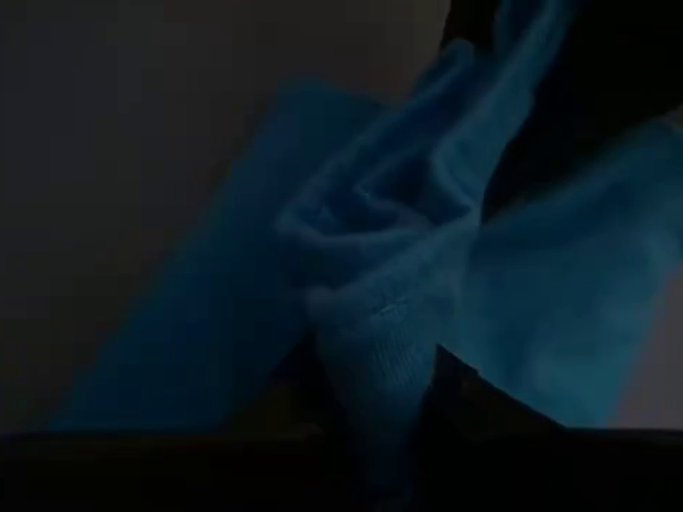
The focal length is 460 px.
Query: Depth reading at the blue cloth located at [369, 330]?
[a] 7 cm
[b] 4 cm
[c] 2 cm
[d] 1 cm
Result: a
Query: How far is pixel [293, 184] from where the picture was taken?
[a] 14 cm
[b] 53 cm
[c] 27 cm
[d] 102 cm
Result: a
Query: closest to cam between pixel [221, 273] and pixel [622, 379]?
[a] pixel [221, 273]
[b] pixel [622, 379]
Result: a
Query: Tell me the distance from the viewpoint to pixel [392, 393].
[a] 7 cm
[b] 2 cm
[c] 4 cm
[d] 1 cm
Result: a
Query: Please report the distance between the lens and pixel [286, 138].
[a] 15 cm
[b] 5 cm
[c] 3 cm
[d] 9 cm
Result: a
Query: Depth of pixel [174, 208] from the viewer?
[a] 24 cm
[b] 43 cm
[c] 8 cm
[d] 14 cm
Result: d
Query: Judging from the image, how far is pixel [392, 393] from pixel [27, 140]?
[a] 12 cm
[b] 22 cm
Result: a
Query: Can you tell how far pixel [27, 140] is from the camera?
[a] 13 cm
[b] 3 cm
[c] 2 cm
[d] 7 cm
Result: a
